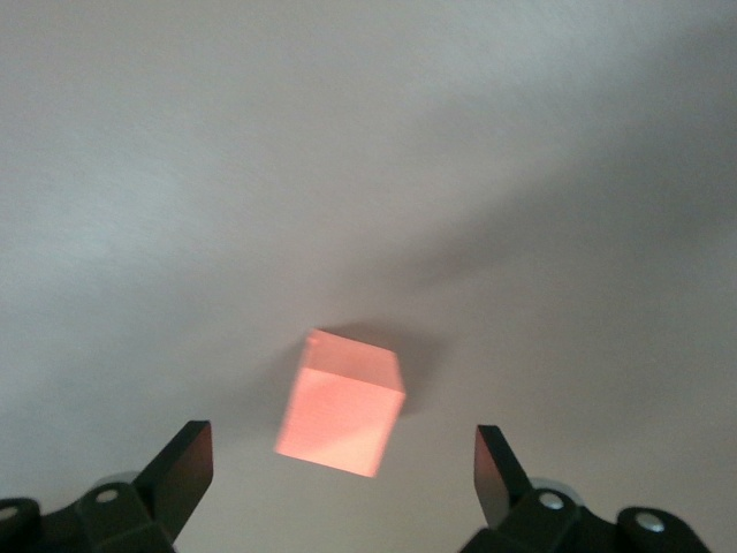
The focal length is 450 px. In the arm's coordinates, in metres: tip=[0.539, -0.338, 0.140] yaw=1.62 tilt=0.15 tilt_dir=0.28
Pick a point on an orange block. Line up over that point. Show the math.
Orange block: pixel (342, 403)
Where the gripper would land: (349, 323)
Error right in the image ≈ -0.003 m
Error up in the image ≈ -0.028 m
Image right, in the arm's axes = (cos(yaw), sin(yaw)) = (cos(1.62), sin(1.62)) = (-0.049, 0.999)
Image up, in the arm's axes = (-sin(yaw), cos(yaw)) = (-0.999, -0.049)
Move = error right × image right + error up × image up = -0.003 × (-0.049, 0.999) + (-0.028) × (-0.999, -0.049) = (0.028, -0.002) m
Goal = tip + move = (0.539, -0.338) + (0.028, -0.002) = (0.567, -0.340) m
Length of the move = √(0.028² + (-0.002)²) = 0.028 m
Already lined up (within 0.02 m)? 0.028 ≥ 0.02, so no
